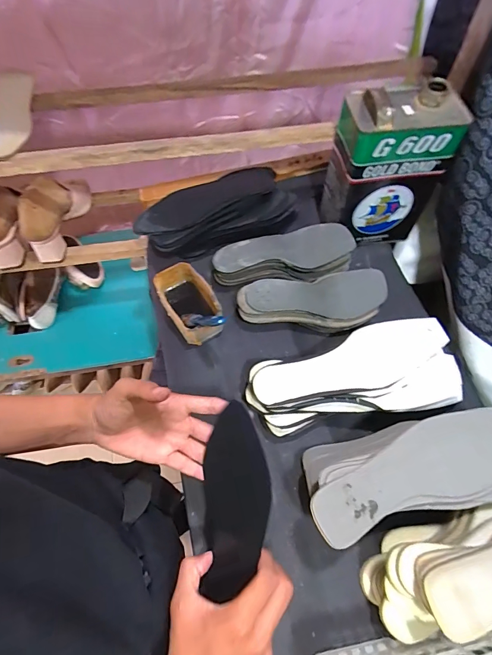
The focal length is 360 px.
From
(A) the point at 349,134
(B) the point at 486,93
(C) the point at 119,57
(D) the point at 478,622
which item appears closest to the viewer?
(D) the point at 478,622

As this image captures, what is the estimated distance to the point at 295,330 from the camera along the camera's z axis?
62.8 centimetres

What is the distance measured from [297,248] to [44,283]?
673 millimetres

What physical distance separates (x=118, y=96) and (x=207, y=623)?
77.3cm

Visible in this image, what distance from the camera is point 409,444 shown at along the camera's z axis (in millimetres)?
415

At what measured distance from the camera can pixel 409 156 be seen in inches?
20.74

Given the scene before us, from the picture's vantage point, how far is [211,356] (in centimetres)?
60.1

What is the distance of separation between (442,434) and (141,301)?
76.5cm

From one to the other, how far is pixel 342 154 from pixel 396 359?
363 millimetres

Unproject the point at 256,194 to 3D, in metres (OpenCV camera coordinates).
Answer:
(0.018, -0.235, 0.630)

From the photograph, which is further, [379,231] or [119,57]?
[119,57]

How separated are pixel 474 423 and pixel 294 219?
488mm

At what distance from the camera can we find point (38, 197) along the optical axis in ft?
2.229

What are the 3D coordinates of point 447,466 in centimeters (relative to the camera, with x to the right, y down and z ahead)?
(22.8, 15.8, 40.6)

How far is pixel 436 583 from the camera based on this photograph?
1.105ft

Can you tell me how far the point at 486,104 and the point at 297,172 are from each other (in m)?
0.379

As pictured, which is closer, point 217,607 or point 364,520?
point 217,607

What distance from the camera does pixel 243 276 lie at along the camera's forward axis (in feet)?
2.093

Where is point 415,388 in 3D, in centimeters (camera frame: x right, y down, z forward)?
(23.8, 8.6, 50.2)

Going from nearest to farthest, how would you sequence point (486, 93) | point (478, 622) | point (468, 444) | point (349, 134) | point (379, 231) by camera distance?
point (478, 622)
point (468, 444)
point (486, 93)
point (349, 134)
point (379, 231)

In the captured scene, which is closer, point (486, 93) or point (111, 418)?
point (111, 418)

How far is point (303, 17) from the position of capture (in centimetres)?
83.9

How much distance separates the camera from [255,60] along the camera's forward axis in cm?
92.0
